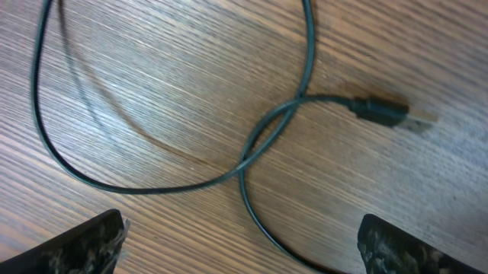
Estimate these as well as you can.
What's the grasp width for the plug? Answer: Just about 1.2 centimetres.
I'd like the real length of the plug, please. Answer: I make the plug about 4.0 centimetres.
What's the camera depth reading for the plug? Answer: About 11.4 centimetres.
